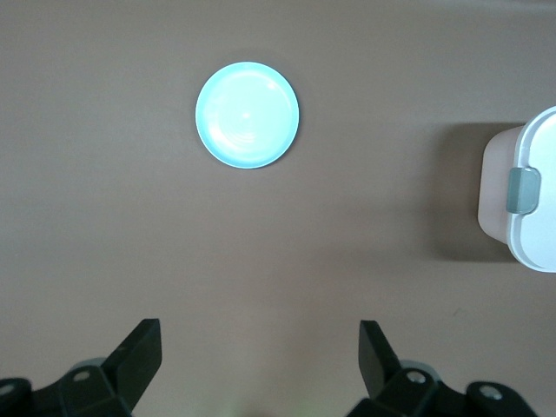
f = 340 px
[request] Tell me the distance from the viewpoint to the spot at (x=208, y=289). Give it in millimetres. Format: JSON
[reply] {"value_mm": 668}
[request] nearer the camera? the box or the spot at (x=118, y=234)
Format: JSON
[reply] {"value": "box"}
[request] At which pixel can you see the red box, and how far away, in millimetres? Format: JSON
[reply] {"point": null, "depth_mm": null}
